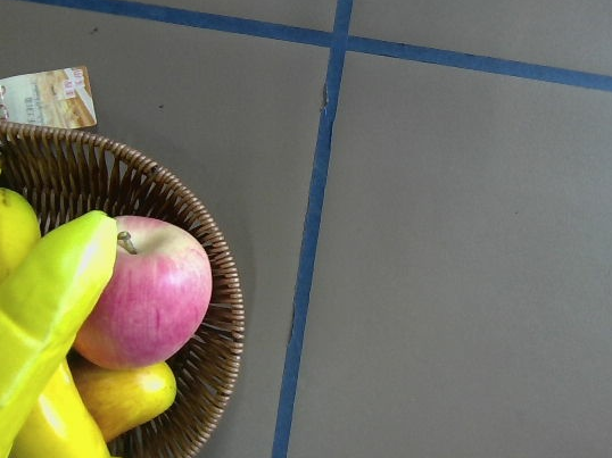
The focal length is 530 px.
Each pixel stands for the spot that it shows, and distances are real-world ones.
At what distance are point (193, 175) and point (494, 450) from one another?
27.4cm

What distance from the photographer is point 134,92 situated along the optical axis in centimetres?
34.9

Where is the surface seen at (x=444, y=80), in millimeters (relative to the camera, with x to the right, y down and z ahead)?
(93, -100, 348)

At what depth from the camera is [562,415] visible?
1.154ft

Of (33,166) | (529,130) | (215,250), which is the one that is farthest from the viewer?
(529,130)

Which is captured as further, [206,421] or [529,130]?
[529,130]

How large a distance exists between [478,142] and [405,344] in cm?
14.5

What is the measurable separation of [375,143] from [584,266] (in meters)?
0.165

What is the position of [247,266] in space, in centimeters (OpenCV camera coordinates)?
(-3.9, 2.5, 35.1)

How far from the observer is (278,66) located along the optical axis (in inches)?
13.73

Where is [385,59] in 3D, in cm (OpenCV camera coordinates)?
(5.3, -11.3, 34.8)

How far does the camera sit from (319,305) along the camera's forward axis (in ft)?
1.153

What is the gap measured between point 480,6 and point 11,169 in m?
0.318

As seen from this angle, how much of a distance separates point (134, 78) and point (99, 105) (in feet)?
0.094

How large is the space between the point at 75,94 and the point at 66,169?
53 mm

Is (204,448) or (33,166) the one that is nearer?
(33,166)

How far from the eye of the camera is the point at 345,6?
348mm

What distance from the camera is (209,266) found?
299 mm

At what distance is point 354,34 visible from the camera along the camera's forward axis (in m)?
0.348

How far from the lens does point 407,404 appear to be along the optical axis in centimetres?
35.2

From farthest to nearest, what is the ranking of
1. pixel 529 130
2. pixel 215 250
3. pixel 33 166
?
pixel 529 130
pixel 33 166
pixel 215 250

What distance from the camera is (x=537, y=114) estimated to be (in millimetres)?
349
